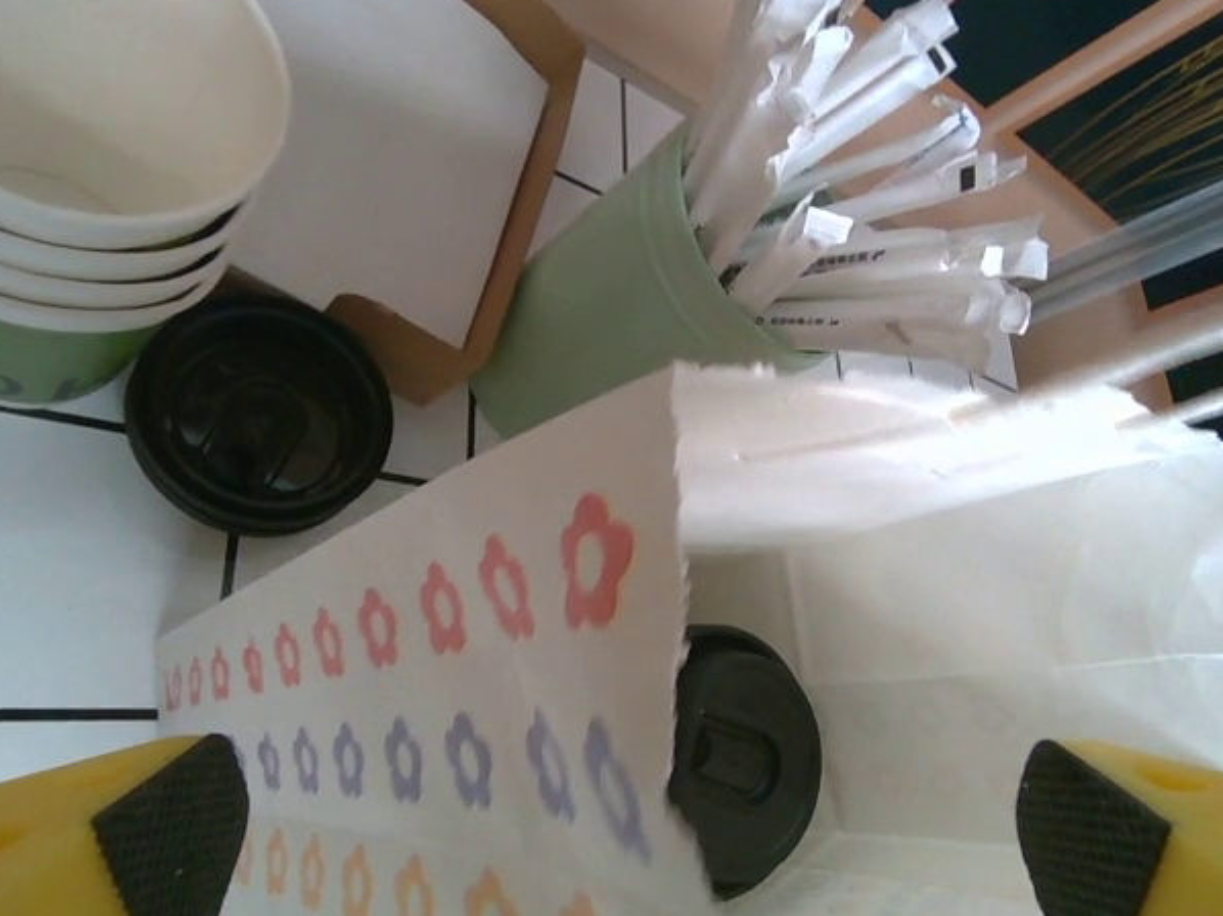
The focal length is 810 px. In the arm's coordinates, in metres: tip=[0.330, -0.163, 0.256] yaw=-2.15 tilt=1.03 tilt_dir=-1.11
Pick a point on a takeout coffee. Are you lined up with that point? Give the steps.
Takeout coffee: at (745, 753)
Going straight down, the gripper lands at: (506, 778)
Offset right in the image: about 0.147 m
Offset up in the image: about 0.011 m
Image right, in the arm's axes = (cos(yaw), sin(yaw)) = (cos(-2.15), sin(-2.15)) = (-0.547, -0.837)
Image up, in the arm's axes = (-sin(yaw), cos(yaw)) = (0.837, -0.547)
Move = offset right * image right + offset up * image up = 0.147 * (-0.547, -0.837) + 0.011 * (0.837, -0.547) = (-0.071, -0.129) m
Goal = tip + move = (0.330, -0.163) + (-0.071, -0.129) = (0.259, -0.292) m
Distance to move = sqrt((-0.071)^2 + (-0.129)^2) = 0.147 m
Lined up (within 0.02 m)? 0.147 >= 0.02, so no
